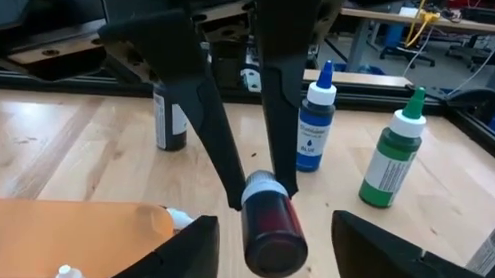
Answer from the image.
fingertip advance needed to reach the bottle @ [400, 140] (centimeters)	17
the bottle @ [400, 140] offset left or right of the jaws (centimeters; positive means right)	+12
